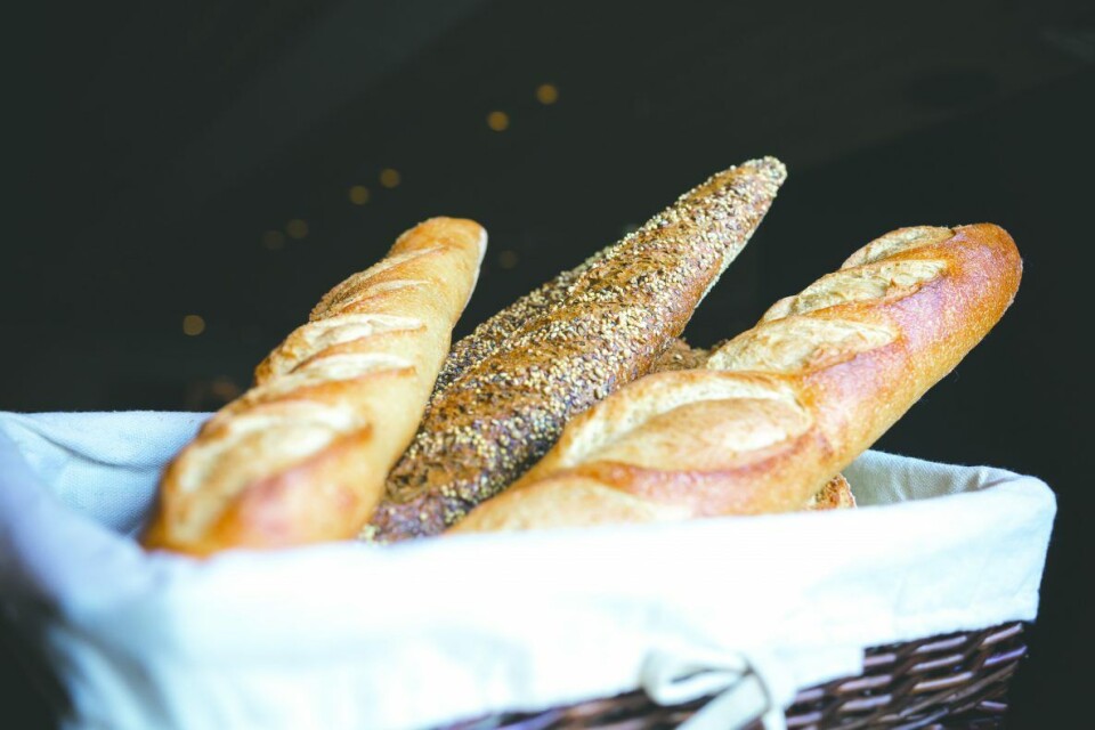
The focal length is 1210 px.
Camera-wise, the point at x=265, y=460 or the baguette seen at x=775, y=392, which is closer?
the point at x=265, y=460
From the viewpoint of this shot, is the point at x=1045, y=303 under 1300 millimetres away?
yes
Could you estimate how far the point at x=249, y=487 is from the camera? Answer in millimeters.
419 millimetres
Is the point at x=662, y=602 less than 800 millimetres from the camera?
yes
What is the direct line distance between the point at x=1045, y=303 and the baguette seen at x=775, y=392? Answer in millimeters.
228 millimetres
